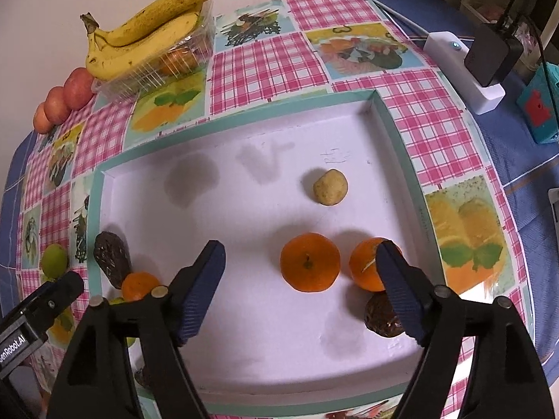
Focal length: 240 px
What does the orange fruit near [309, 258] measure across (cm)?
3.7 cm
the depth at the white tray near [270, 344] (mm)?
145 mm
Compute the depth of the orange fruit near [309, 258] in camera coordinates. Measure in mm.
135 mm
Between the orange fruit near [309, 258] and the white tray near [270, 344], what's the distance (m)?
0.080 m
